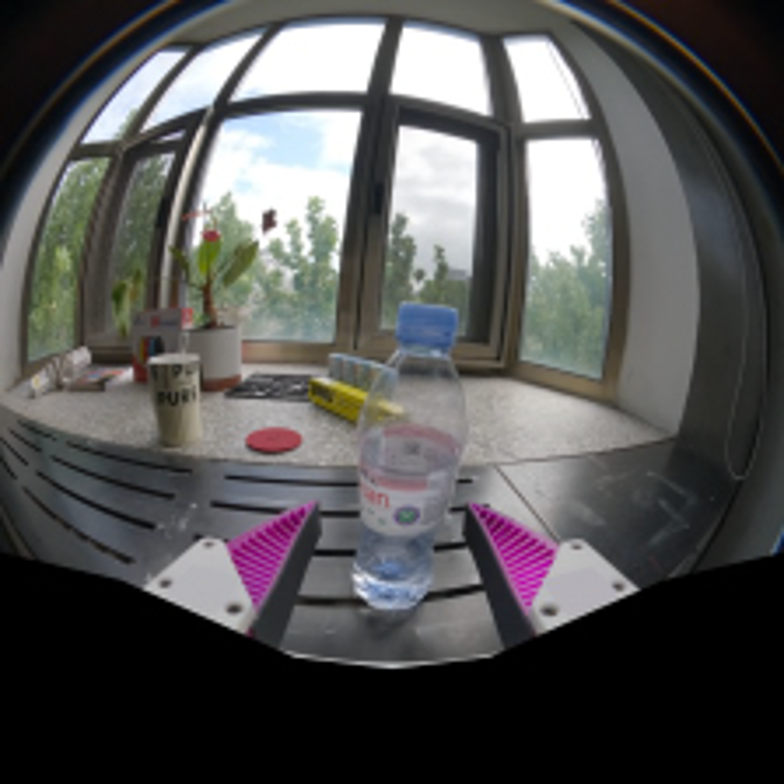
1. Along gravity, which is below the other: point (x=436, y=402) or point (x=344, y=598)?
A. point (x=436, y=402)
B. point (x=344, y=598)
B. point (x=344, y=598)
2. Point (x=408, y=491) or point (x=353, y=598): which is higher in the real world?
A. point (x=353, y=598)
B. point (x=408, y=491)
B. point (x=408, y=491)
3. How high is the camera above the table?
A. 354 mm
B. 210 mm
B. 210 mm
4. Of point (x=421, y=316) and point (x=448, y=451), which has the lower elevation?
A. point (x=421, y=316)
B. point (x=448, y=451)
B. point (x=448, y=451)
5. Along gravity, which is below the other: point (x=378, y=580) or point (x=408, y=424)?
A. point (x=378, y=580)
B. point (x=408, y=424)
A. point (x=378, y=580)
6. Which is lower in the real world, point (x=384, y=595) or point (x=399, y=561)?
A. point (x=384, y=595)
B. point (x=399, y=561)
A. point (x=384, y=595)
